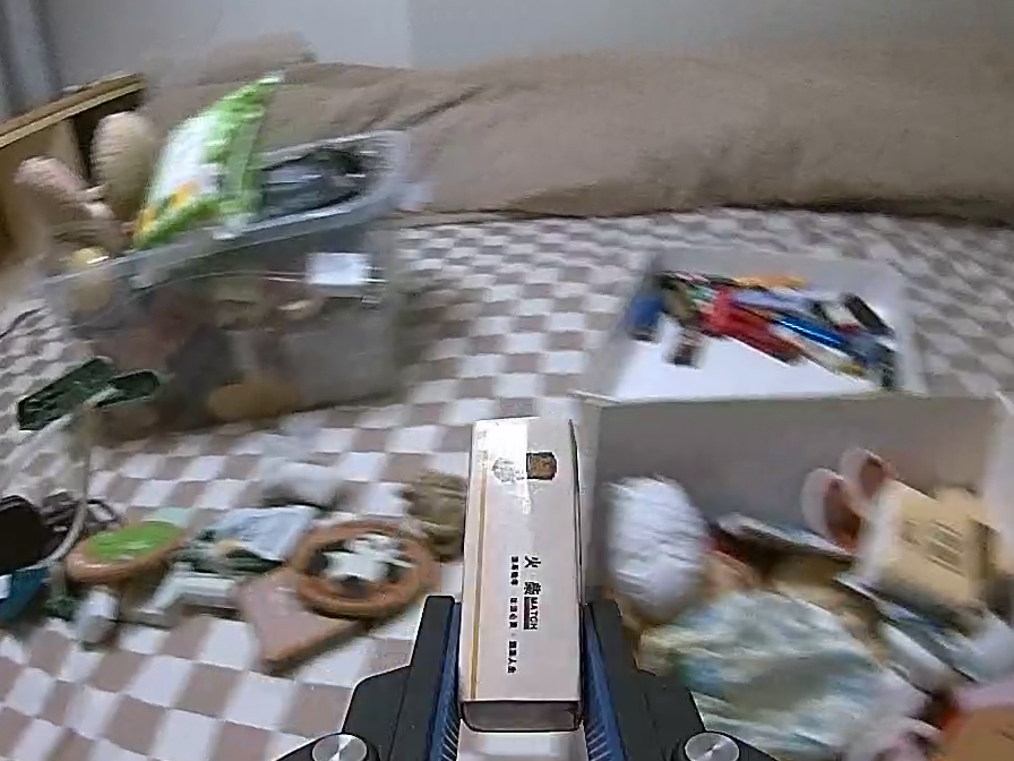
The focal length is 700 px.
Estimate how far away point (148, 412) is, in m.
0.645
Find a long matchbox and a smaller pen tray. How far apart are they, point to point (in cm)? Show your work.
Long matchbox: at (523, 569), depth ≈ 11.2 cm
Smaller pen tray: at (757, 365), depth ≈ 60.8 cm
Difference across the image ≈ 23.3 cm
Depth difference = 60.8 - 11.2 = 49.6 cm
Total distance = √(difference across the image² + depth difference²) = √(23.3² + 49.6²) = 54.8 cm
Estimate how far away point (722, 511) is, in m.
0.415
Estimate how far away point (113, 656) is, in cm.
40.6
